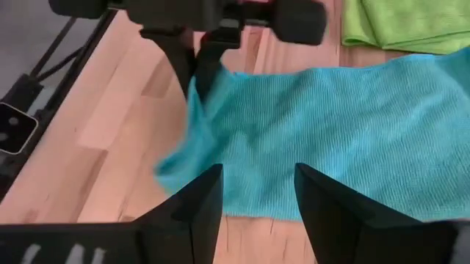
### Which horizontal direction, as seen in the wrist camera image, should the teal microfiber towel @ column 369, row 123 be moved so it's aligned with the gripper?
Left.

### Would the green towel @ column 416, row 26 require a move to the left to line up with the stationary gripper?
Yes.

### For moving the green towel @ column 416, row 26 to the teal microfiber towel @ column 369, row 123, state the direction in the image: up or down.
Down.

